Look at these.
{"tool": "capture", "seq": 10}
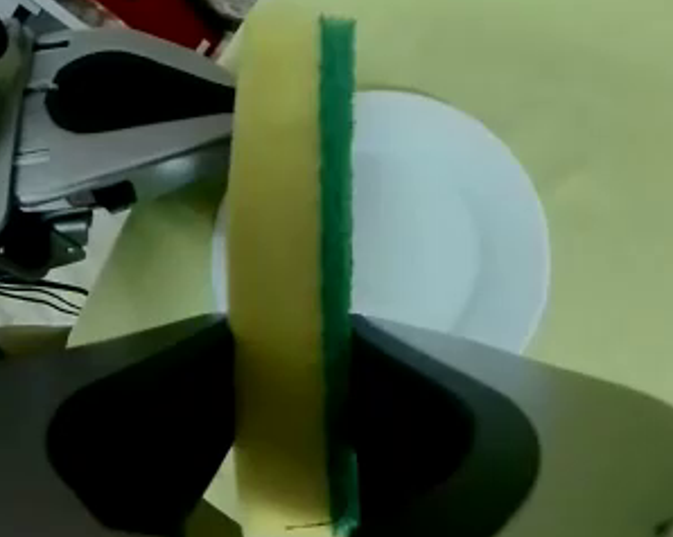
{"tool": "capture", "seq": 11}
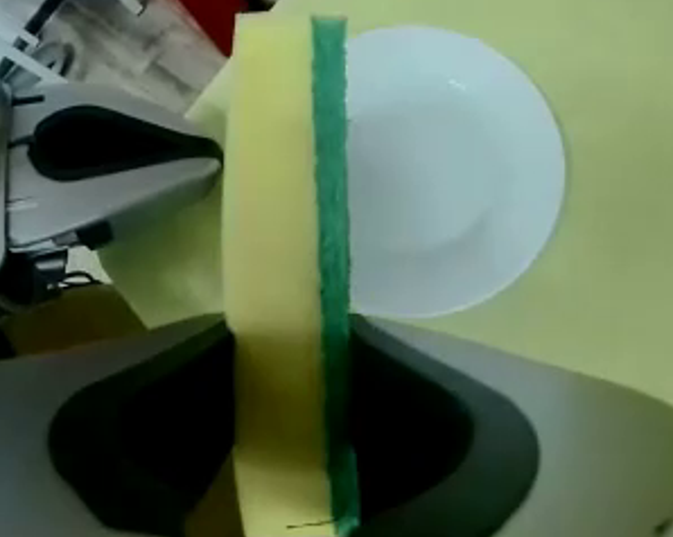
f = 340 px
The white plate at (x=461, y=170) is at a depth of 6 in.
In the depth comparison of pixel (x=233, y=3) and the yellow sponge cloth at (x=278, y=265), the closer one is the yellow sponge cloth at (x=278, y=265).
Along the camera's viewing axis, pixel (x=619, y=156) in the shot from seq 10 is 6 in out.
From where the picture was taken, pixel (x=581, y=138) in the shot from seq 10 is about 6 in away.
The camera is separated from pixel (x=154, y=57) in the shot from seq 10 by 5 in.
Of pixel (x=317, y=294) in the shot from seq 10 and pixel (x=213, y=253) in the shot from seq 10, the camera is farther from pixel (x=213, y=253) in the shot from seq 10.
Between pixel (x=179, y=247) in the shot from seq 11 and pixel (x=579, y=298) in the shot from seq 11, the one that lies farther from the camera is pixel (x=179, y=247) in the shot from seq 11.
